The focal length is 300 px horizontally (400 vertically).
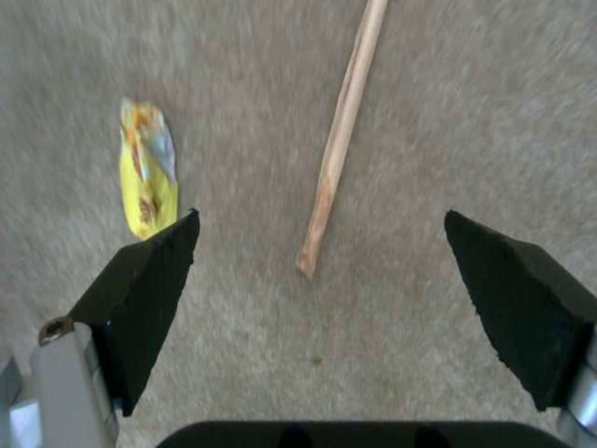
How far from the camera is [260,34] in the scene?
0.896 ft

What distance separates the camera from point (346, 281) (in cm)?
28.0

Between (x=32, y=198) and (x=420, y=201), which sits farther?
(x=32, y=198)

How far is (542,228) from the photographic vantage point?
23.8cm

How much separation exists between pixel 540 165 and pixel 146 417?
42.3cm

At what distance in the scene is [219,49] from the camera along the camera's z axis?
28.2cm

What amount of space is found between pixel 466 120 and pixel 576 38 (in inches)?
3.23

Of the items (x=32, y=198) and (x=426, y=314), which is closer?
(x=426, y=314)

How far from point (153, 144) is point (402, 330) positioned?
0.256 m

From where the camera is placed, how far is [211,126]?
0.953 ft

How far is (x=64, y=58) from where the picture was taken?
0.320 m

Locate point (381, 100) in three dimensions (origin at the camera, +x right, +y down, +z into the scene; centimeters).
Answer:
(7.1, -7.9, 25.7)

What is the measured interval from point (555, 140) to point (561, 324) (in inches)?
8.58

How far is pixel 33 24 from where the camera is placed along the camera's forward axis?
32.3 centimetres

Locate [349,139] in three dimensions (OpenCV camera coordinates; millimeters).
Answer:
(43, -55, 258)

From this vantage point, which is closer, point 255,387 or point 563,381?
point 563,381

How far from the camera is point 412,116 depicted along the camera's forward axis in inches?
9.94

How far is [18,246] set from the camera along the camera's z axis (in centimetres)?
35.6

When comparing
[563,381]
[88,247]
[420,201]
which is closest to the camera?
[563,381]

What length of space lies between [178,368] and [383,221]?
24.3cm

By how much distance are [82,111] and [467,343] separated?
419mm

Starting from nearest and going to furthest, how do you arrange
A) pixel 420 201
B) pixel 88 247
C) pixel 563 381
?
pixel 563 381 → pixel 420 201 → pixel 88 247

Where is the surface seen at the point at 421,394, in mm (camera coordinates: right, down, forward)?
(112, 117, 275)
